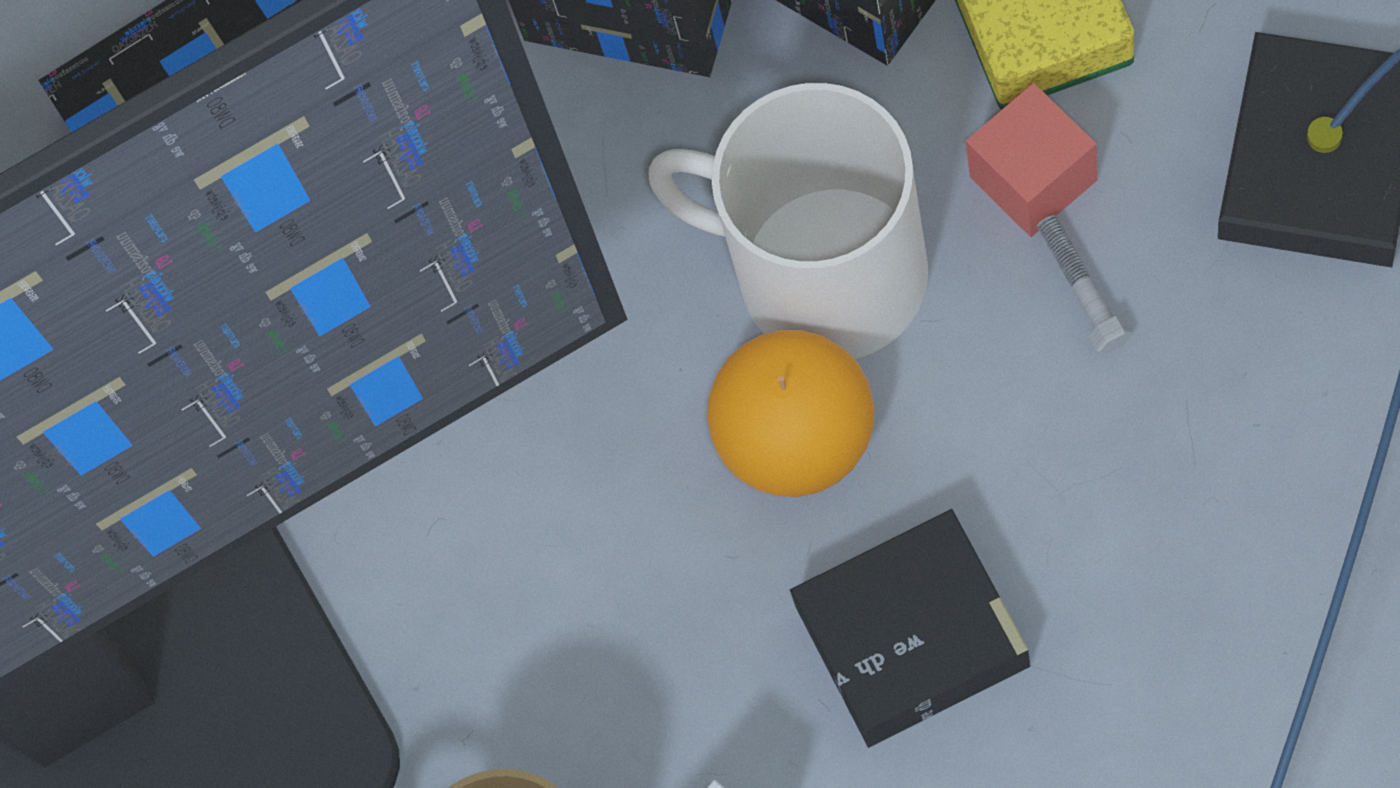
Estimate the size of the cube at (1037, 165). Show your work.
Real span ≈ 5.3 cm
Opposite edges: (991, 119), (1073, 200)
Span in the image = √((1073 - 991)² + (200 - 119)²) = 115 px
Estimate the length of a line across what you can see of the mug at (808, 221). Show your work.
Real span ≈ 9.3 cm
Opposite edges: (737, 277), (907, 145)
Span in the image = √((907 - 737)² + (277 - 145)²) = 215 px
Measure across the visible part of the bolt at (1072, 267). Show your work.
Real span ≈ 6.8 cm
Opposite edges: (1044, 218), (1118, 347)
Span in the image = √((1118 - 1044)² + (347 - 218)²) = 149 px
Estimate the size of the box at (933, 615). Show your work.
Real span ≈ 7.8 cm
Opposite edges: (827, 669), (993, 586)
Span in the image = √((993 - 827)² + (669 - 586)²) = 186 px
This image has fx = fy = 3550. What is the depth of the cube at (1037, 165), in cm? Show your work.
Depth = focal length · real span / span in the image = 3550 · 5.3 / 115 = 163.6 cm
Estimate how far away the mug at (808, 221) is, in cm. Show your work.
Depth = focal length · real span / span in the image = 3550 · 9.3 / 215 = 153.6 cm
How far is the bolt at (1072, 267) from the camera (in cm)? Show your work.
Depth = focal length · real span / span in the image = 3550 · 6.8 / 149 = 162.0 cm
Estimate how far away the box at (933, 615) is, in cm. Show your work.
Depth = focal length · real span / span in the image = 3550 · 7.8 / 186 = 148.9 cm
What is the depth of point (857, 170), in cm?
156.4
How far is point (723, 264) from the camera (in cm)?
158.9
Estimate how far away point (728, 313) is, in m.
1.581
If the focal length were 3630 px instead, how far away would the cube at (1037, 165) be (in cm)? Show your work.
Depth = focal length · real span / span in the image = 3630 · 5.3 / 115 = 167.3 cm
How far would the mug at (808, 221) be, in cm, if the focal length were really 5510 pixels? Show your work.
Depth = focal length · real span / span in the image = 5510 · 9.3 / 215 = 238.3 cm
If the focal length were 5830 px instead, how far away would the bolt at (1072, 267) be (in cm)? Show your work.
Depth = focal length · real span / span in the image = 5830 · 6.8 / 149 = 266.1 cm
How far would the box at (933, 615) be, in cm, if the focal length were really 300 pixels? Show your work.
Depth = focal length · real span / span in the image = 300 · 7.8 / 186 = 12.6 cm
